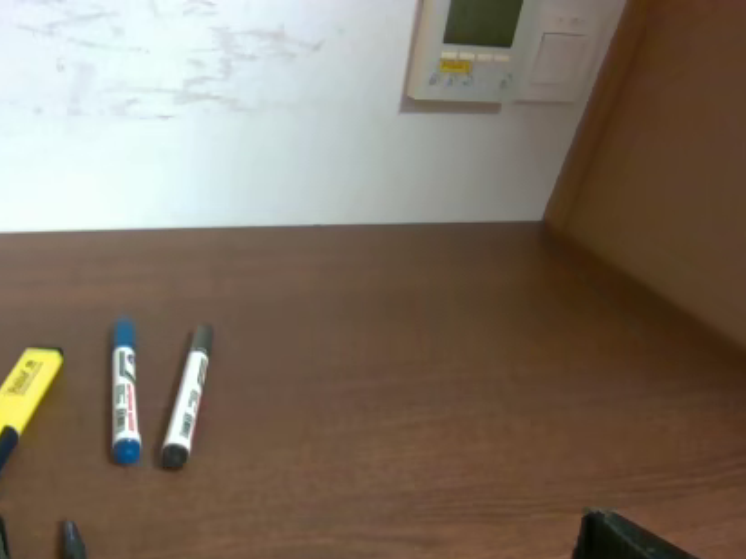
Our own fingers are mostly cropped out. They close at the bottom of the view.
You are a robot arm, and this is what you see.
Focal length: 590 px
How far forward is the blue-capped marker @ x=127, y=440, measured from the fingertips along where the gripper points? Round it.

Approx. 8 inches.

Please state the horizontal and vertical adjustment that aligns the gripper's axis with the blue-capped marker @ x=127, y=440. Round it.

Left by 4 inches / down by 5 inches.

